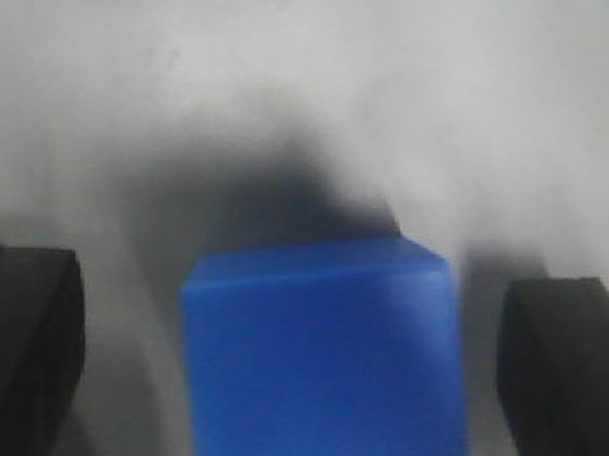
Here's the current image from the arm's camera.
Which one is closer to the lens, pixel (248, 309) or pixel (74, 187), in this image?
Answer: pixel (248, 309)
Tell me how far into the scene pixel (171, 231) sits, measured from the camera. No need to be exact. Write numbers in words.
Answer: fourteen centimetres
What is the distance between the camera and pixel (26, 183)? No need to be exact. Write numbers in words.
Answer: fourteen centimetres
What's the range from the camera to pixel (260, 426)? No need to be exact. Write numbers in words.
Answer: eleven centimetres
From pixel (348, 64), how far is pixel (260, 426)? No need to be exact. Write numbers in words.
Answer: six centimetres
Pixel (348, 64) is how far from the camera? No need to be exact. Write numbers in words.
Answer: fourteen centimetres
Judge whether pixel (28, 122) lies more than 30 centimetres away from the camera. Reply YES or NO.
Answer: NO
